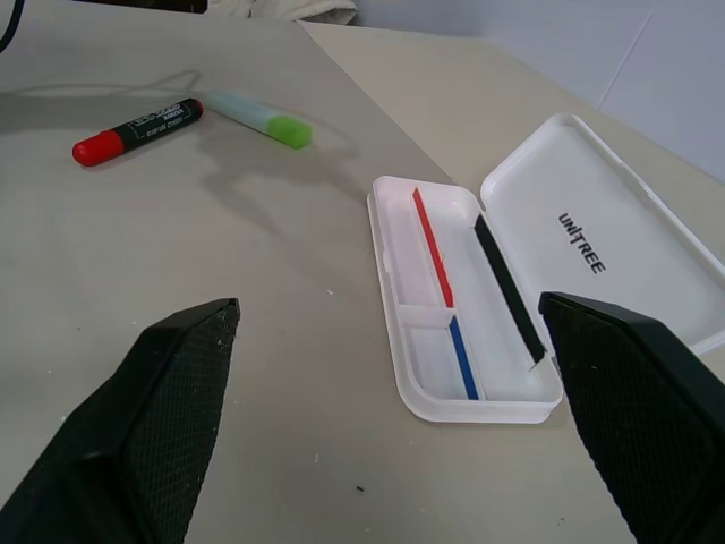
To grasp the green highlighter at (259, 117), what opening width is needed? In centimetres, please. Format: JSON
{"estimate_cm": 2.4}
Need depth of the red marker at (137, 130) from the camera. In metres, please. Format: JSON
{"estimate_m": 0.324}
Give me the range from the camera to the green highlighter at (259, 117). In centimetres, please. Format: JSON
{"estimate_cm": 37.3}
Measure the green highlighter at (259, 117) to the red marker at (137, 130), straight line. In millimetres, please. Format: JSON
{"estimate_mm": 97}
